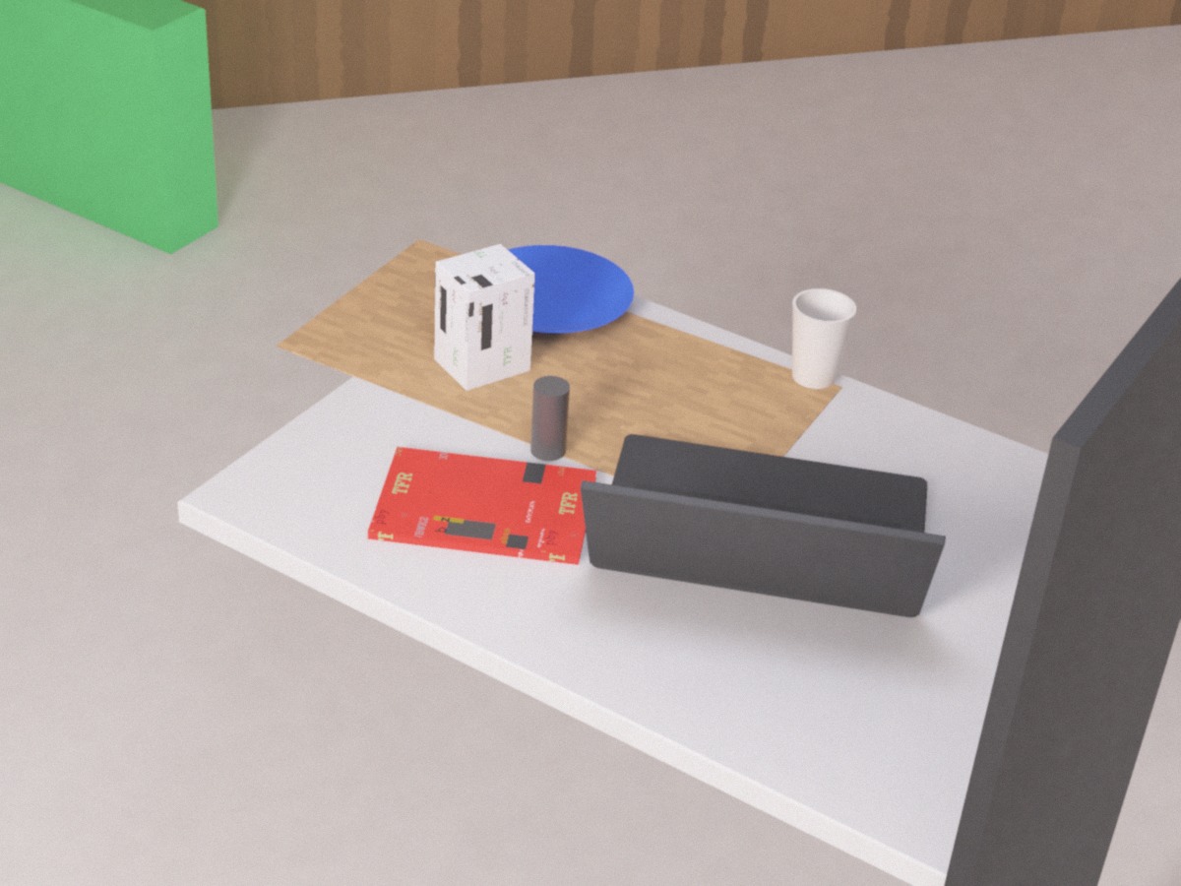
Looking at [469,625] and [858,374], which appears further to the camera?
[858,374]

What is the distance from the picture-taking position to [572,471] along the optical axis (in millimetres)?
1951

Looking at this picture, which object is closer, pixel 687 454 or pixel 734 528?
pixel 734 528

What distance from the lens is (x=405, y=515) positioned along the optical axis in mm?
1878

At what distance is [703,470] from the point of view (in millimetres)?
1959

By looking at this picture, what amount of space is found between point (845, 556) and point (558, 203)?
252.7 cm

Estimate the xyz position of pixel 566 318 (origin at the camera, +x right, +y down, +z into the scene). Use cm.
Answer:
(-2.7, -13.9, 218.8)

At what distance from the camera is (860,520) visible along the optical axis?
75.01 inches

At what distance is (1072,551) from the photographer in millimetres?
1392

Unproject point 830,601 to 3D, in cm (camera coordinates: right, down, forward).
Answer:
(22.3, 14.8, 181.5)

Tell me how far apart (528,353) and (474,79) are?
101.54 inches

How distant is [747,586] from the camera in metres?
1.816

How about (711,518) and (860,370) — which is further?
(860,370)

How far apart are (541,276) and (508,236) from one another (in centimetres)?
176.9

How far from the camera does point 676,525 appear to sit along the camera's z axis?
170.2 centimetres

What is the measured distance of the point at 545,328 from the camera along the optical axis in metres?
2.159

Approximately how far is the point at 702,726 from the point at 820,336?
541 millimetres

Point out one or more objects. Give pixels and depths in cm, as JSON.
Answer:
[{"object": "cylinder", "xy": [549, 417], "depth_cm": 194.4}, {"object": "plate", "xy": [574, 287], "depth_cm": 224.1}]
